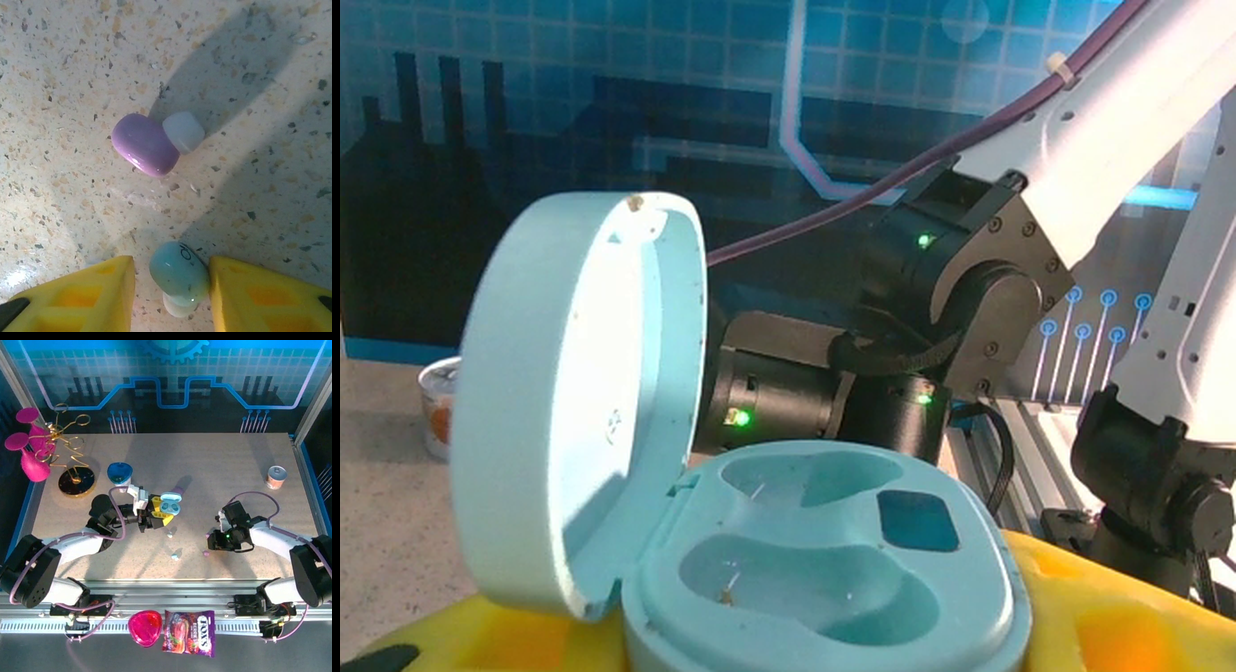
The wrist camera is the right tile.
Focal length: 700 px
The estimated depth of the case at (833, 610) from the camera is 7.5 cm.
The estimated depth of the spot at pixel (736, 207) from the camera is 70.2 cm.
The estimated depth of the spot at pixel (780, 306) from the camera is 27.9 cm.
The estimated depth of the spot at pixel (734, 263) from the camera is 72.3 cm.
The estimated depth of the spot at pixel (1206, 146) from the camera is 64.6 cm.
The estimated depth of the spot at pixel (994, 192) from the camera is 27.8 cm.
